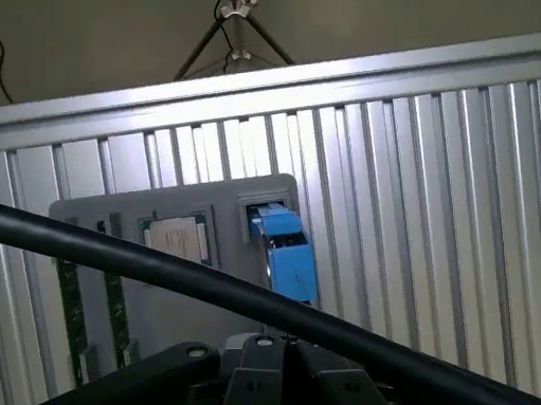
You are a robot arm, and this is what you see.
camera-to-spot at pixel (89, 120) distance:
34.2 cm
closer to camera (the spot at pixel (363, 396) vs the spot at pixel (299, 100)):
The spot at pixel (363, 396)
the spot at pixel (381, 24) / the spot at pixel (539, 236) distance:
99.0 cm
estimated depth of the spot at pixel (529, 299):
36.5 cm
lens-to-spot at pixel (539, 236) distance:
36.2 cm
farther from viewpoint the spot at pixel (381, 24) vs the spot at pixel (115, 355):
The spot at pixel (381, 24)
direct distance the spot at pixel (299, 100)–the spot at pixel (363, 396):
29.2 cm
